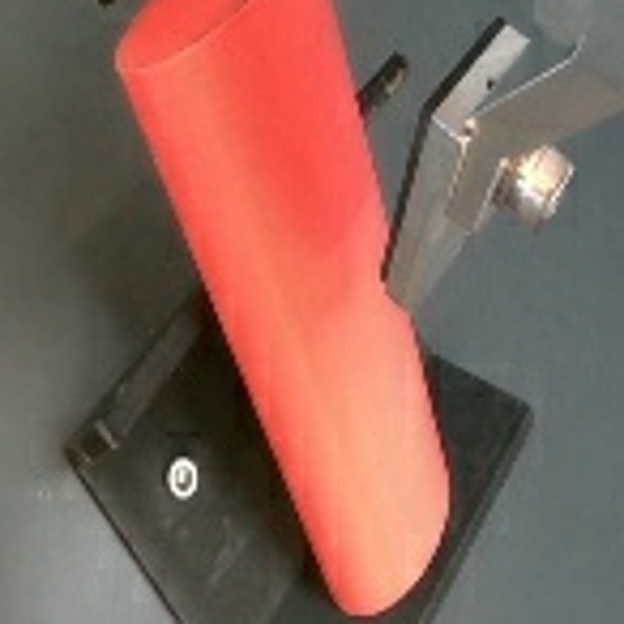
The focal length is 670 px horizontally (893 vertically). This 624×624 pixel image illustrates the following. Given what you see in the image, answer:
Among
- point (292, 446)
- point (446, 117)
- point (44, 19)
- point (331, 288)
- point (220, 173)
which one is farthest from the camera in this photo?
point (44, 19)

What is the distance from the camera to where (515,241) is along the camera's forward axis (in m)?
0.309

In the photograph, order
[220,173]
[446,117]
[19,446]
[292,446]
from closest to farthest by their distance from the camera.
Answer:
1. [446,117]
2. [220,173]
3. [292,446]
4. [19,446]

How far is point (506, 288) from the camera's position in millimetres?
302

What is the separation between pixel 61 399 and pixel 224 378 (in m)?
0.055

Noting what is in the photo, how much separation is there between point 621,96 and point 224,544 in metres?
0.166

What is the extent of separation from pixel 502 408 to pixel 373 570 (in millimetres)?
72

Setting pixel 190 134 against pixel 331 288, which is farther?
pixel 331 288

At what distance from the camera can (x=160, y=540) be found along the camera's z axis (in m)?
0.213

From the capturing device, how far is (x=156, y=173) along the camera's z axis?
238mm

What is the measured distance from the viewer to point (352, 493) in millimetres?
192

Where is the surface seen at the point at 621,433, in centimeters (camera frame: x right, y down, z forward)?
(13.5, 3.9, 31.7)

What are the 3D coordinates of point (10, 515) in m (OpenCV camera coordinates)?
(-0.093, 0.048, 0.201)

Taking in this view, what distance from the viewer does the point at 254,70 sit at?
0.127 metres

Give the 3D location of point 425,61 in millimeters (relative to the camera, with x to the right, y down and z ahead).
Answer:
(51, -85, 303)

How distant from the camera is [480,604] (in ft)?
0.891

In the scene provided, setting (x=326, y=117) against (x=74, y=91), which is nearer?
(x=326, y=117)

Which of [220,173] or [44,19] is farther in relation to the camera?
[44,19]

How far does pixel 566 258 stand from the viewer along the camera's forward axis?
0.321m

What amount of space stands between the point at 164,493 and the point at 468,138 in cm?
14.3

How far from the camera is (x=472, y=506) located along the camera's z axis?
232 millimetres

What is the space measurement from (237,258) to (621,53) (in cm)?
8.1

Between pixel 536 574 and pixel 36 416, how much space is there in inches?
7.83
